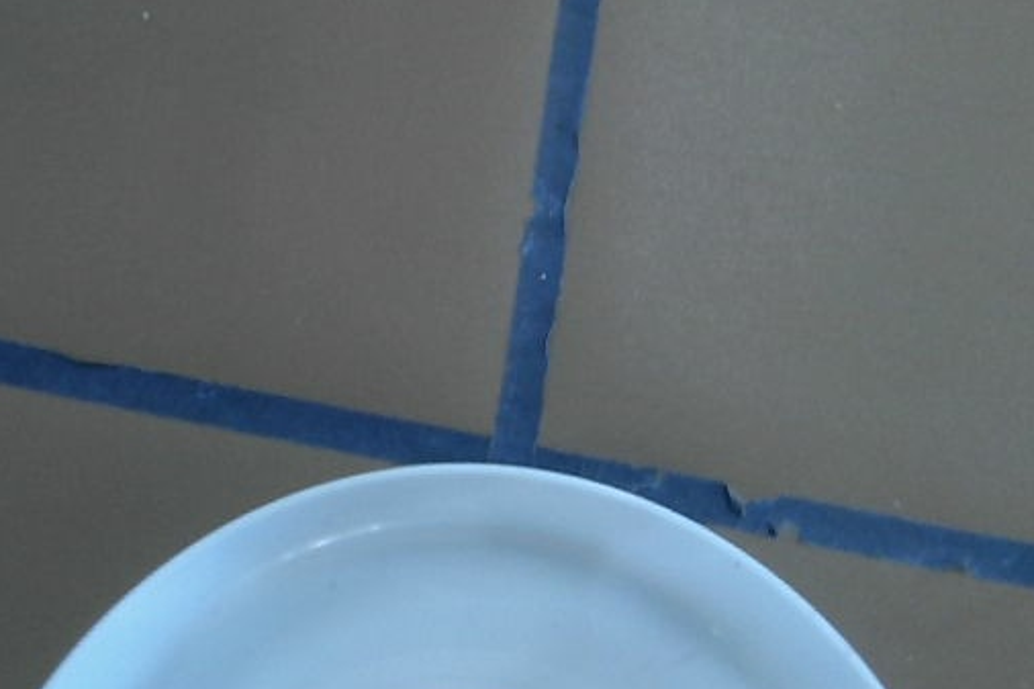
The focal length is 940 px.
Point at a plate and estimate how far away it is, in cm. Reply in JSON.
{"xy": [366, 602], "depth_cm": 19.1}
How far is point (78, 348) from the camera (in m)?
0.208
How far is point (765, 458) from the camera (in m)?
0.206
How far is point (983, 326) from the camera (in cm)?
21.3
